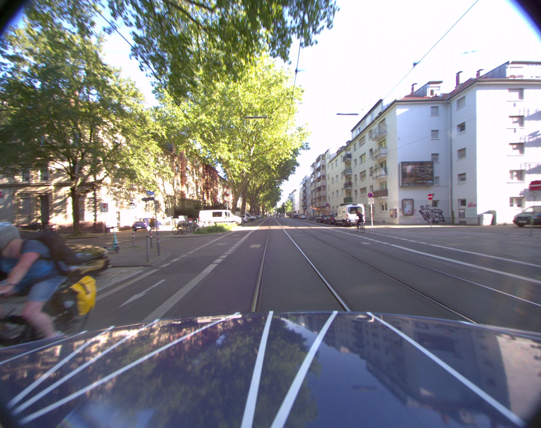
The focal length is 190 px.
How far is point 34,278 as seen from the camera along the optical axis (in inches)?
81.8

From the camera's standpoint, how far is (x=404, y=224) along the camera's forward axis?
72.7 ft

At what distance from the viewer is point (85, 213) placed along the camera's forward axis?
63.1 feet

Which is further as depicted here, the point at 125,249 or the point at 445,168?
the point at 445,168

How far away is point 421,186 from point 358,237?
1590 cm

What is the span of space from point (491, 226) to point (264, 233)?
881 inches

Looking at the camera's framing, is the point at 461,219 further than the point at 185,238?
Yes

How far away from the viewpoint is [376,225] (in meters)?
22.3

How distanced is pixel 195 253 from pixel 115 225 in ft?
58.5

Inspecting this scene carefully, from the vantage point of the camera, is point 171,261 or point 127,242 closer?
point 171,261

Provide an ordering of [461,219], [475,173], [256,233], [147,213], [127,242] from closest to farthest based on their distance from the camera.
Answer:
[127,242], [256,233], [475,173], [461,219], [147,213]

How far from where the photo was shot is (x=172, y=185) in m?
32.9

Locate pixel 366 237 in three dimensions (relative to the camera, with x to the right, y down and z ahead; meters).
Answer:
(6.37, 1.42, 12.72)

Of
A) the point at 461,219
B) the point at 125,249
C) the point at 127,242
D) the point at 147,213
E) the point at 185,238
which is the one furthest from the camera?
the point at 147,213

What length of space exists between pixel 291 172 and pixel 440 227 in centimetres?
1896

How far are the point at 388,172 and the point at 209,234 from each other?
74.4ft

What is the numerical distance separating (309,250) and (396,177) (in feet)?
66.1

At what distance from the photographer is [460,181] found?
21.0 metres

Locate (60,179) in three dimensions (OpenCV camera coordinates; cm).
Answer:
(-2144, -373, 1925)

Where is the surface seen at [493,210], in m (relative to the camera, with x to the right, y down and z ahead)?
(22.45, -0.61, 19.19)

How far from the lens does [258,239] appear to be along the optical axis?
1261 cm

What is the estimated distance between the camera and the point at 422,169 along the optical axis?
21.7 m

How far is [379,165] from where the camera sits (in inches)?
1023
